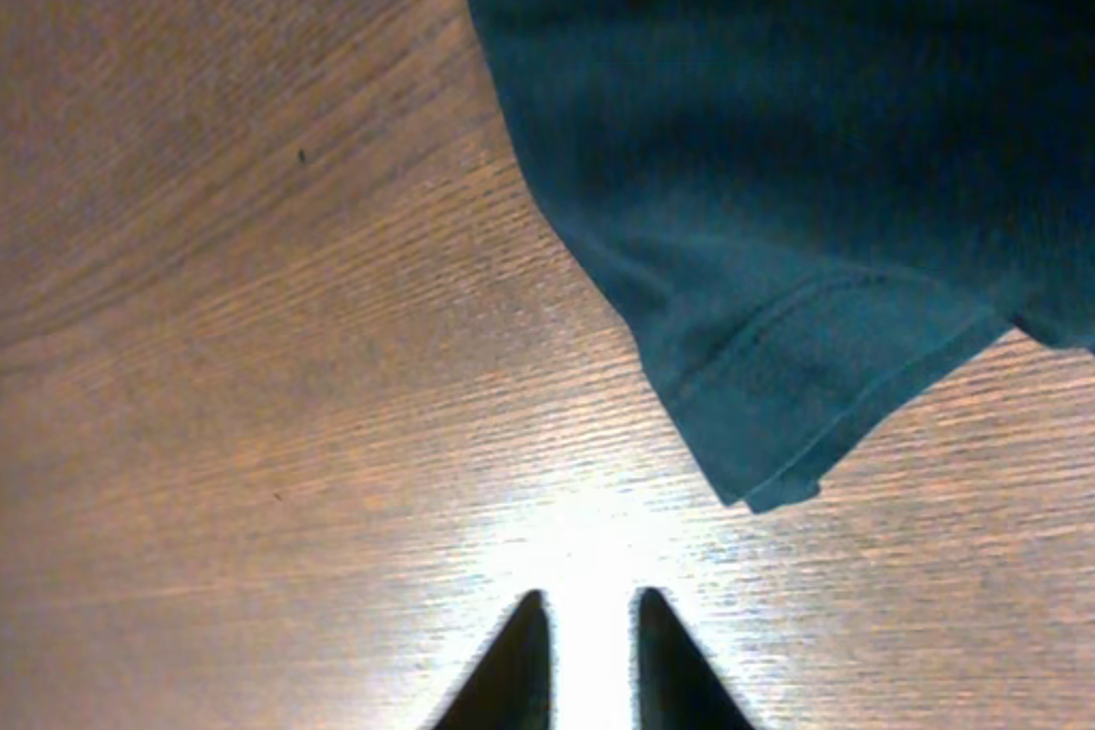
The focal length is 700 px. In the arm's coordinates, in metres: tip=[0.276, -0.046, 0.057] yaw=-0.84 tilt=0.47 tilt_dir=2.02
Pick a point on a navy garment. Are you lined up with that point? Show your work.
Navy garment: pixel (857, 178)
Where the gripper would land: (725, 455)
Gap right in the picture ≈ 0.020 m
Gap up in the picture ≈ 0.058 m
Picture right, in the arm's axes = (cos(yaw), sin(yaw)) = (cos(-0.84), sin(-0.84)) = (0.667, -0.745)
Picture up, in the arm's axes = (-sin(yaw), cos(yaw)) = (0.745, 0.667)
Move = gap right * picture right + gap up * picture up = 0.020 * (0.667, -0.745) + 0.058 * (0.745, 0.667) = (0.057, 0.024) m
Goal = tip + move = (0.276, -0.046) + (0.057, 0.024) = (0.333, -0.022) m
Length of the move = sqrt(0.057^2 + 0.024^2) = 0.062 m
Lined up (within 0.02 m)? 0.062 >= 0.02, so no
